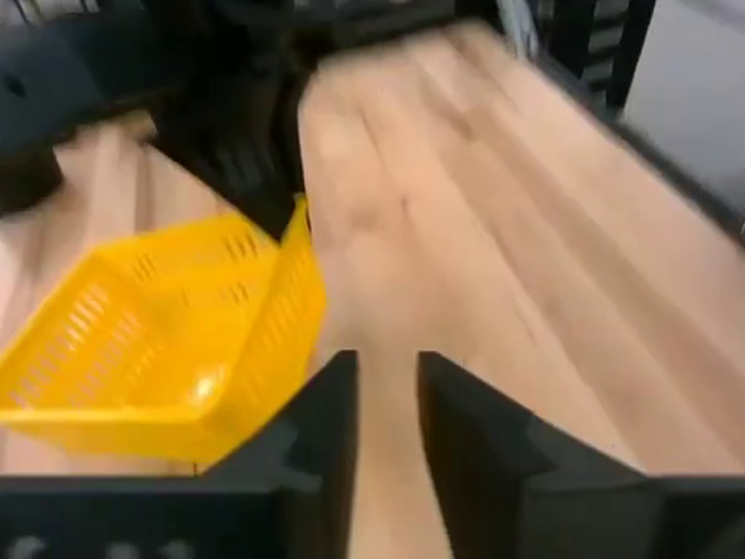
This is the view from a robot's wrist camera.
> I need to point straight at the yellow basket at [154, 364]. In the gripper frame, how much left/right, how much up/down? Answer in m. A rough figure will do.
Shift 0.13 m left and 0.10 m down.
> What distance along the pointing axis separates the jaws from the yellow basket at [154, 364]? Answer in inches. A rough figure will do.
7 in more.
